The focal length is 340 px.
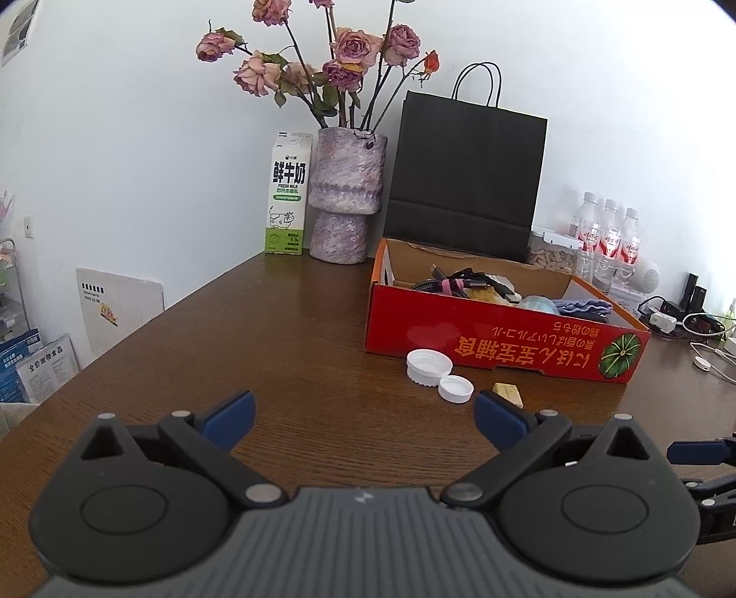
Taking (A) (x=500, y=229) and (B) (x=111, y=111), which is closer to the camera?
(A) (x=500, y=229)

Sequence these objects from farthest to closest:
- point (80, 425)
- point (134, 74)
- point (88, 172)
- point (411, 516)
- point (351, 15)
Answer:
1. point (88, 172)
2. point (134, 74)
3. point (351, 15)
4. point (80, 425)
5. point (411, 516)

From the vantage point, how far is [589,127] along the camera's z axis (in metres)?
0.537

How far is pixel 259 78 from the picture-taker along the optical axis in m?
0.403

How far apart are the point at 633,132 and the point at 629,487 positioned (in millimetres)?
838

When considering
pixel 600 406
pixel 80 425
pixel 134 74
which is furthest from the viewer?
pixel 134 74

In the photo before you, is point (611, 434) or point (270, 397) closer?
point (611, 434)

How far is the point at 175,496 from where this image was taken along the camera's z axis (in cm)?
5.1

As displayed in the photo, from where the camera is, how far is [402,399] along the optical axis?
0.268 meters

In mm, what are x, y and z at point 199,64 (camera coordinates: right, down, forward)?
(-391, -574, 587)

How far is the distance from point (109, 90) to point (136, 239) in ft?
1.551

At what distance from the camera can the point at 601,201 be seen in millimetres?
583

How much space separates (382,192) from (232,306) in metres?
0.358

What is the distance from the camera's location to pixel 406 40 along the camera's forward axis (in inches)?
15.54

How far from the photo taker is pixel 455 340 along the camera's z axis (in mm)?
311

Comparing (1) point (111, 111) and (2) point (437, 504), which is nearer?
(2) point (437, 504)

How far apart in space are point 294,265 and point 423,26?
1.811 feet

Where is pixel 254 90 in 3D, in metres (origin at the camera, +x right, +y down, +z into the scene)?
(-0.163, -0.321, 0.414)

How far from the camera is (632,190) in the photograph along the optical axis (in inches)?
22.21

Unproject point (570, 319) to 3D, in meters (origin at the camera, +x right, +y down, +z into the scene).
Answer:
(0.199, 0.011, 0.290)

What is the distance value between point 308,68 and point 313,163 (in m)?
0.182

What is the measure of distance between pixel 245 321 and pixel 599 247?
2.174 ft

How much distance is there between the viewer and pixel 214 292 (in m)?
0.420
